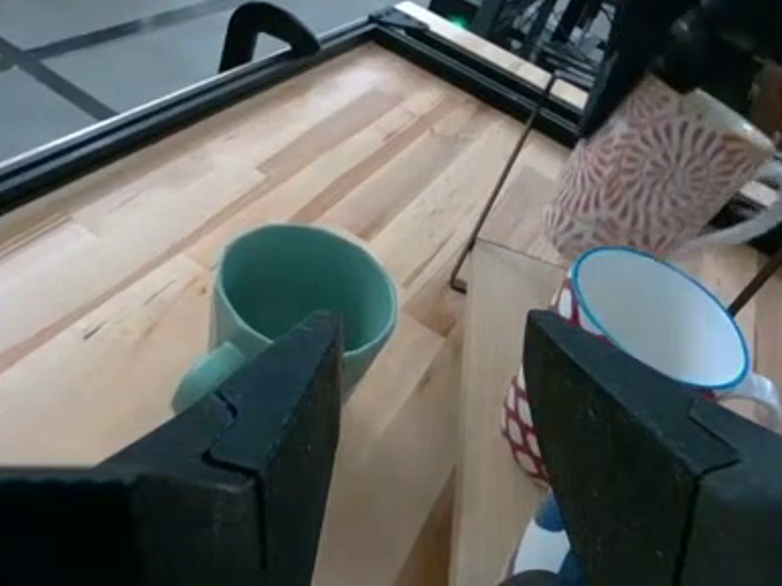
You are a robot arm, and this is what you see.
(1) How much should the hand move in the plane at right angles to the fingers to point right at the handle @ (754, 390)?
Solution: 15.3 cm right and 11.0 cm down.
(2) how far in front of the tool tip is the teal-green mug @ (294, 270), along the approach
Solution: Approx. 23.0 cm.
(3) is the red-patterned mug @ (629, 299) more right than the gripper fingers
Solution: Yes.
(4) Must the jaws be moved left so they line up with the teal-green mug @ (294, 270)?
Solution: Yes.
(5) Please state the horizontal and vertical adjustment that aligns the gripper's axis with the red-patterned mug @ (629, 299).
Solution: 10.2 cm right and 7.8 cm down.
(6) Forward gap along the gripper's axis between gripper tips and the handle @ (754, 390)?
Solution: Approx. 14.9 cm.
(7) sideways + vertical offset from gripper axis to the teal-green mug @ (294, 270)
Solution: 5.9 cm left and 8.9 cm down.
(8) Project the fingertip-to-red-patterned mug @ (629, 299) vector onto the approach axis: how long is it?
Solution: Approx. 17.4 cm.
